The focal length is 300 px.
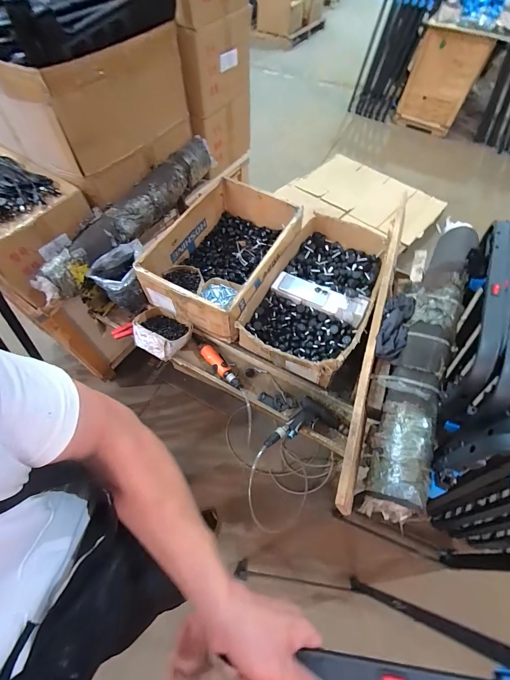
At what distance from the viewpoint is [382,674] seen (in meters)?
0.33

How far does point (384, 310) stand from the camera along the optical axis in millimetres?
854

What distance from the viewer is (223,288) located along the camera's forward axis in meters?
1.02

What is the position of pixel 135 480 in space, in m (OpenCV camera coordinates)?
(-0.138, 0.162, 0.349)

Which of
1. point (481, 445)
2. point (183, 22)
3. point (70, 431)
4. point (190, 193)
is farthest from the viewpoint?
point (190, 193)

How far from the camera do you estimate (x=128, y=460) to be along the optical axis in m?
0.35

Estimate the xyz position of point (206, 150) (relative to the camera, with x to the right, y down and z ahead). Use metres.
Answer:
(-0.202, -0.793, 1.269)

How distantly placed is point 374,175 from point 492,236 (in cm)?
211.5

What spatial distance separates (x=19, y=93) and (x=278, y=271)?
88.5 cm

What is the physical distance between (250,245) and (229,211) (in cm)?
16.9

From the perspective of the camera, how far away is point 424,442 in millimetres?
654

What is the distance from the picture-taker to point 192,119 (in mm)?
1209

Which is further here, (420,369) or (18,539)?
(420,369)

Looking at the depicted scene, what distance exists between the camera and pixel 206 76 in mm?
1164

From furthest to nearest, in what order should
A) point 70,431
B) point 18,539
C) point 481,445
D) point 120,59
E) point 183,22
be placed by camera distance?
point 183,22 → point 120,59 → point 481,445 → point 70,431 → point 18,539

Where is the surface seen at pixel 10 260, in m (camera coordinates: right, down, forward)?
(-0.742, -0.241, 0.919)

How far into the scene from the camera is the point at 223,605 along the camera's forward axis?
316 millimetres

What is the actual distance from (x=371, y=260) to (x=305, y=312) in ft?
1.12

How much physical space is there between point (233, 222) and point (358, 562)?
148.6cm

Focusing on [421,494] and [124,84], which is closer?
[421,494]

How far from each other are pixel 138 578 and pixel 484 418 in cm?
68.3

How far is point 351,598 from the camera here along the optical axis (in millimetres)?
1158

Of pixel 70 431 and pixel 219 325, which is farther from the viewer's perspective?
pixel 219 325
